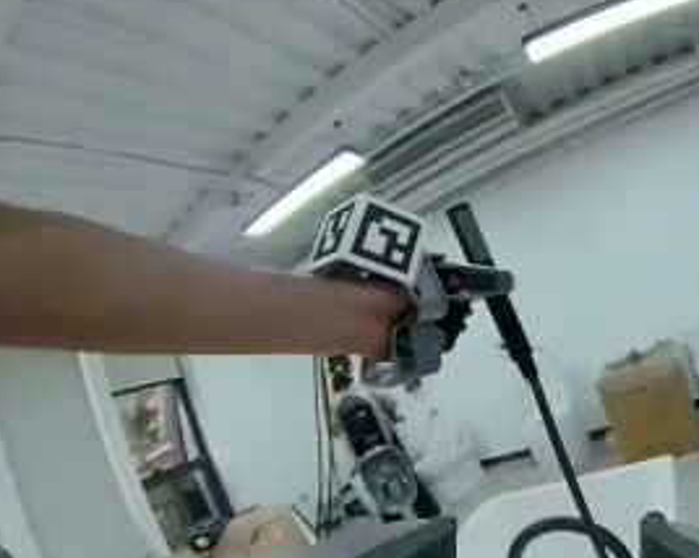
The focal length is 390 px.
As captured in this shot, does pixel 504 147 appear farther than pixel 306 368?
No

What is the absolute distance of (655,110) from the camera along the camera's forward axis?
2362mm

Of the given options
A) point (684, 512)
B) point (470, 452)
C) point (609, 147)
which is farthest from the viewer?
point (470, 452)

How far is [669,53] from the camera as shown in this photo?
7.481 feet

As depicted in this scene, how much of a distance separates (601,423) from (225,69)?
3526 millimetres

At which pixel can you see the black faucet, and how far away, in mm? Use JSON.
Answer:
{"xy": [556, 525], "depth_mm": 445}

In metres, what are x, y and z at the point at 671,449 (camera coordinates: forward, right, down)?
(1.671, 1.841, 1.041)

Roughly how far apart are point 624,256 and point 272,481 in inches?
146.62

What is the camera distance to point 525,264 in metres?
3.06

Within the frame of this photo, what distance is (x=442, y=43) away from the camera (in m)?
1.97

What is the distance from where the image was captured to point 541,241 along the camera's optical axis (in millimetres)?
2968

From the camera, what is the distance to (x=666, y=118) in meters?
2.31

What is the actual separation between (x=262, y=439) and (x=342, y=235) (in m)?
3.89

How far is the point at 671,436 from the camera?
167.5cm

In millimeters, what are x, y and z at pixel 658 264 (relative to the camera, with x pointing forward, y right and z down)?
(2335, 2235, -180)

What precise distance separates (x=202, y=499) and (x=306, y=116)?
3.39 meters

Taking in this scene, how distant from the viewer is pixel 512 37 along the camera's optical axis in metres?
2.23

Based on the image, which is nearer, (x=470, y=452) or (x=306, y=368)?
(x=470, y=452)
